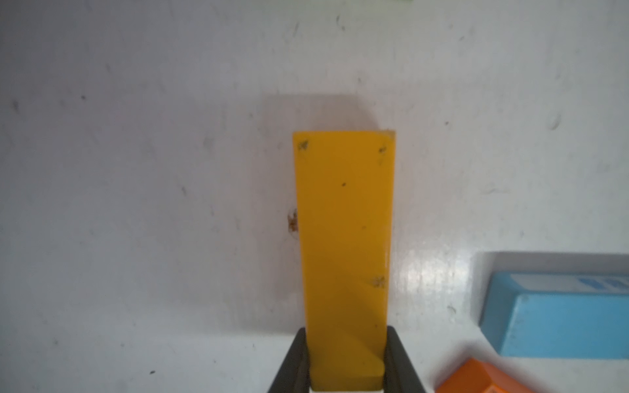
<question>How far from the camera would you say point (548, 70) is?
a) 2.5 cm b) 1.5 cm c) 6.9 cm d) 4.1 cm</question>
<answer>c</answer>
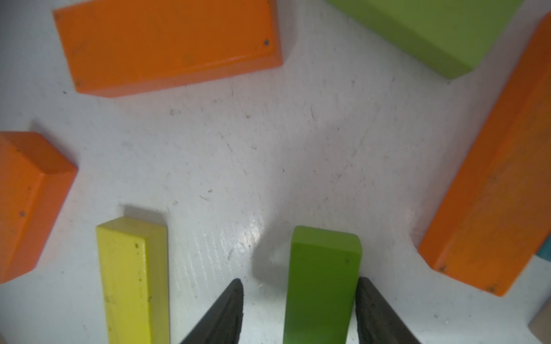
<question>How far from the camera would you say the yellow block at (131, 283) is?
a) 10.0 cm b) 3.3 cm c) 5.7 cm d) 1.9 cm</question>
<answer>a</answer>
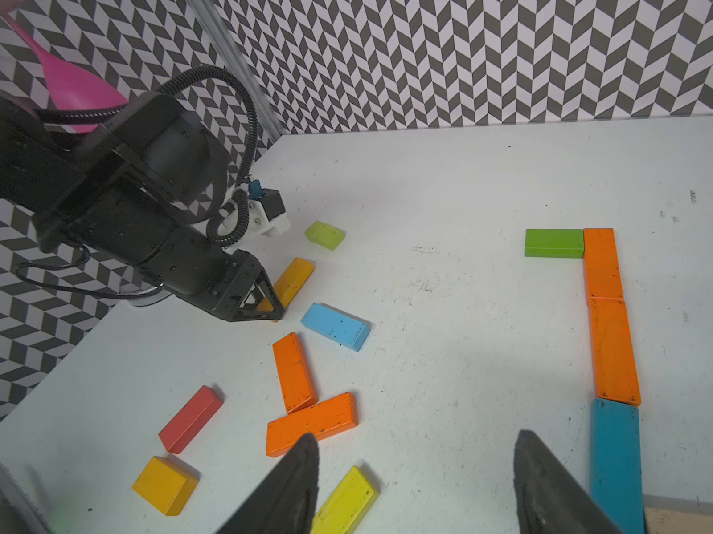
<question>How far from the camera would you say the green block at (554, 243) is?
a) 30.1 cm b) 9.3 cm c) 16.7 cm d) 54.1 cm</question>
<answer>a</answer>
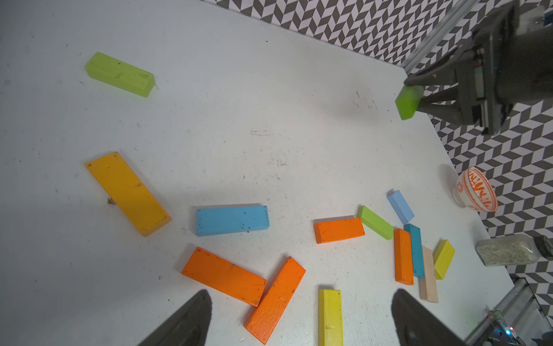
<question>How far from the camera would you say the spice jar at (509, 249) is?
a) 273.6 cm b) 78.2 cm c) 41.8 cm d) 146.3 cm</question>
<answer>c</answer>
